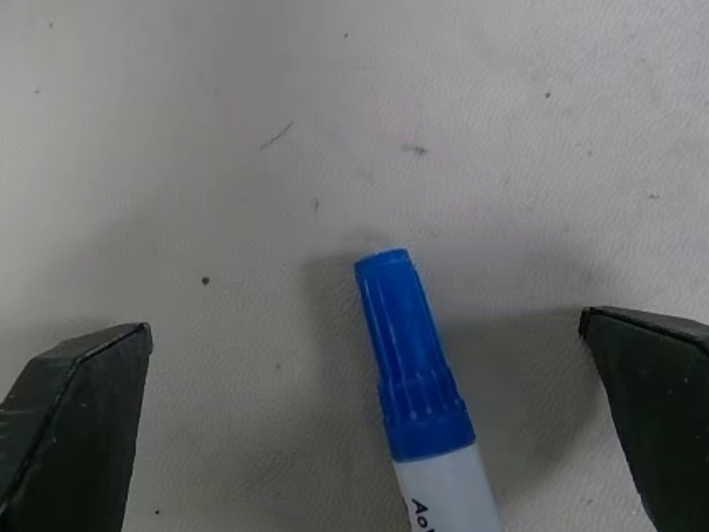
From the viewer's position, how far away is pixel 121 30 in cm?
12.5

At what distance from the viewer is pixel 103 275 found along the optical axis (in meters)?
0.115

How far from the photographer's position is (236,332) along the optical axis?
0.112 m

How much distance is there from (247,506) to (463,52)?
8.7cm

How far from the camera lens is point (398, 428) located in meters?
0.096

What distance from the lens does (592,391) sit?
10.6 cm

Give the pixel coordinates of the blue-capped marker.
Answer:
(416, 398)

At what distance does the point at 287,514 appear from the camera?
0.347 feet

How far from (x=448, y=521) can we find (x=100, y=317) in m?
0.068

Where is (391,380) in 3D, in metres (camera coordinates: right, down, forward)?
(0.005, 0.017, 0.098)

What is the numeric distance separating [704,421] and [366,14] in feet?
0.288

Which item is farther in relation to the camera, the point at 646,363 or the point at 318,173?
the point at 318,173

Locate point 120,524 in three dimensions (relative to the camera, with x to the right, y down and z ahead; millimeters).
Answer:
(-31, 34, 83)

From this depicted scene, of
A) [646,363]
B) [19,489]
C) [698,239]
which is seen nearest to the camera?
[19,489]

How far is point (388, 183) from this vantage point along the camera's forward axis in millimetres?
115

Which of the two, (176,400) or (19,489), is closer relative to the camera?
(19,489)

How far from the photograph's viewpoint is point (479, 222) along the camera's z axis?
0.112 m
